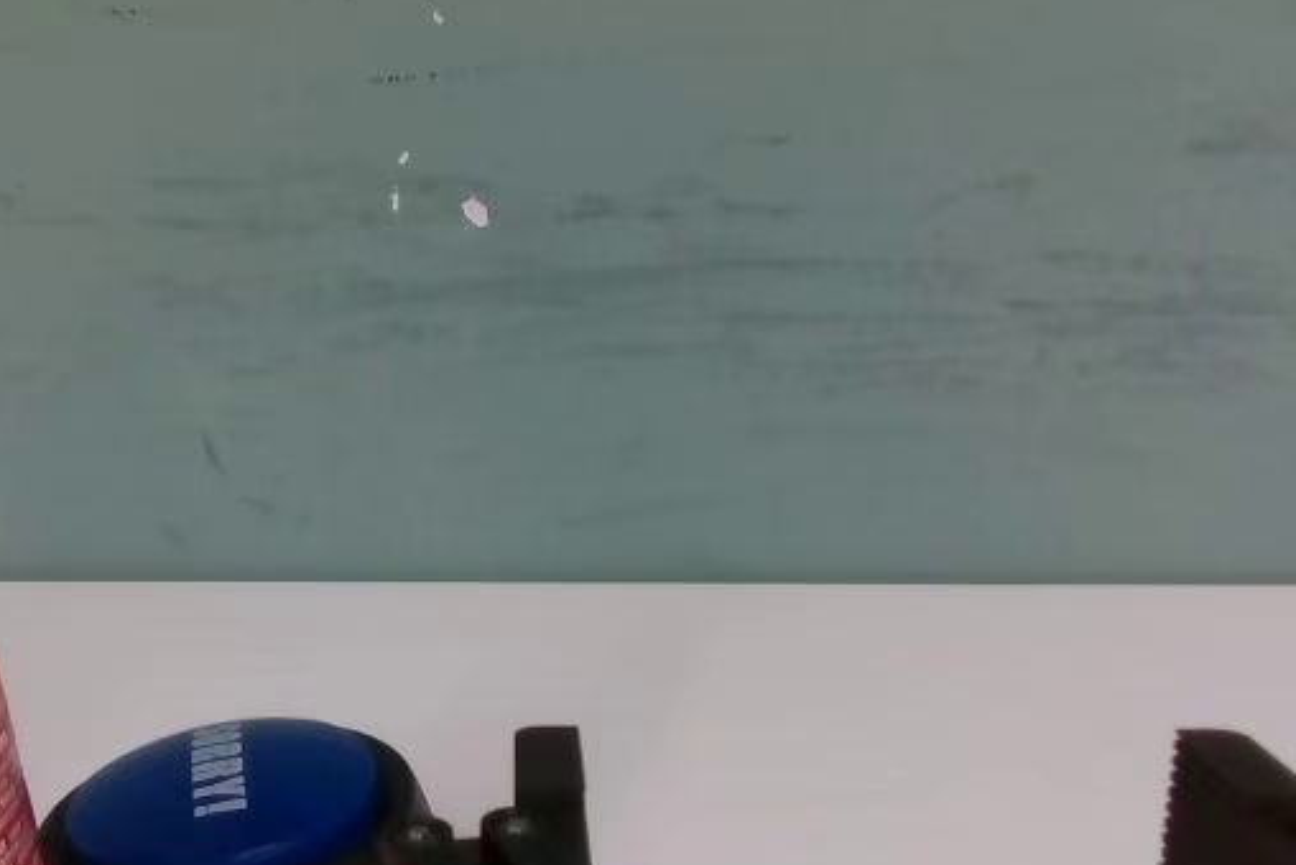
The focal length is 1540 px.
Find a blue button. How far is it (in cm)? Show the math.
Location: (220, 810)
Opposite edges: (70, 841), (378, 780)
Size in the image = sqrt((378 - 70)**2 + (841 - 780)**2) = 314 px
Real size ~ 6.2 cm
Depth = focal length * real size / size in the image = 1540 * 6.2 / 314 = 30.4 cm
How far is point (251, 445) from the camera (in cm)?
53.6
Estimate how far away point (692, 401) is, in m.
0.49
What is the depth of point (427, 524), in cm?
52.8
